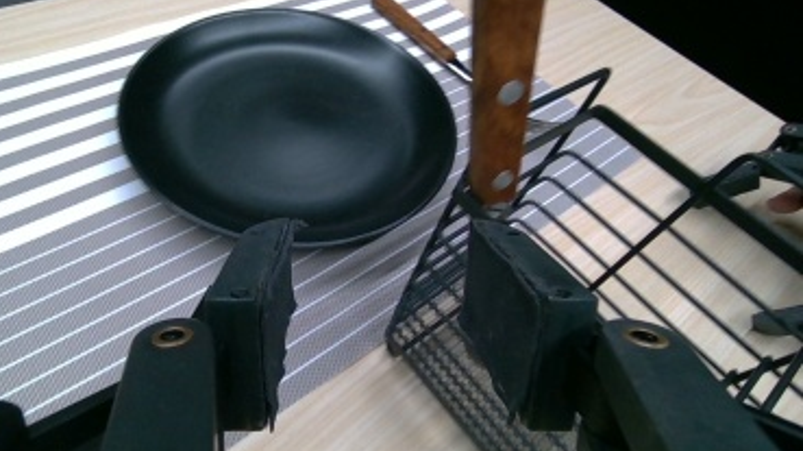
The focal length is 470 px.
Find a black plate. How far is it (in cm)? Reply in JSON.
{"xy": [283, 114], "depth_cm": 32.0}
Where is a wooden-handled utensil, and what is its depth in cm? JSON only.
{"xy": [503, 81], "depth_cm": 10.7}
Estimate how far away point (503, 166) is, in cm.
12.5
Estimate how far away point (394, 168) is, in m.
0.302
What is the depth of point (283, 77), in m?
0.336
